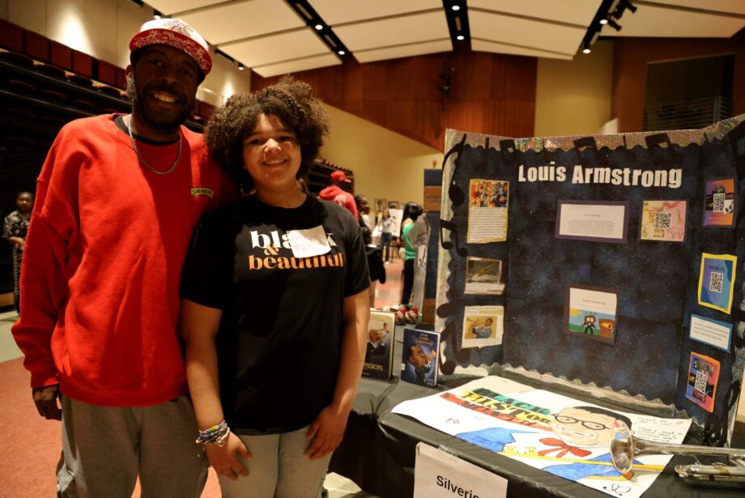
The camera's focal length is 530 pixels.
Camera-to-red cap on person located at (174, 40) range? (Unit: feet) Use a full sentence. From the viewpoint of this photo, the red cap on person located at (174, 40) is 4.6 feet away.
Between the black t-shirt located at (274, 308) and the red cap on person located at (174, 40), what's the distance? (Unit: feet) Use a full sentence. The black t-shirt located at (274, 308) and the red cap on person located at (174, 40) sit about 2.5 feet from each other.
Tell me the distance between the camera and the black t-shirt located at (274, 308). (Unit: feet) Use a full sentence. The depth of the black t-shirt located at (274, 308) is 4.4 feet.
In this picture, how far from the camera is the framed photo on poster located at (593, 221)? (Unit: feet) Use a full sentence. Relative to the camera, the framed photo on poster located at (593, 221) sits at a depth of 5.6 feet.
